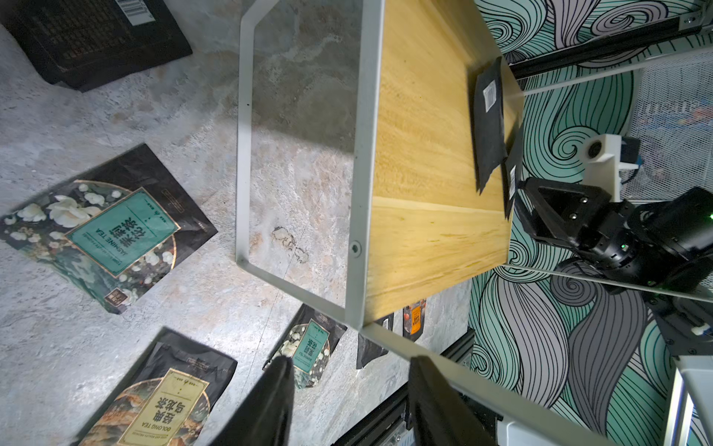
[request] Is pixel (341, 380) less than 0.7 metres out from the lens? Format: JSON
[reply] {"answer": true}
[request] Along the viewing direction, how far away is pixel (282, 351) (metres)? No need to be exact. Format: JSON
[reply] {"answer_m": 0.28}
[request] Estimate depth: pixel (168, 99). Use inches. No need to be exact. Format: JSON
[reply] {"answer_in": 7}
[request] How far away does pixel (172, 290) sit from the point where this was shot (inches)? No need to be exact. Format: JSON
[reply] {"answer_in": 8}
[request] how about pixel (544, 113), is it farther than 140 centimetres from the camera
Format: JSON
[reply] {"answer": false}
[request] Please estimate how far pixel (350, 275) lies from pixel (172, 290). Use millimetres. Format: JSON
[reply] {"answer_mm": 165}
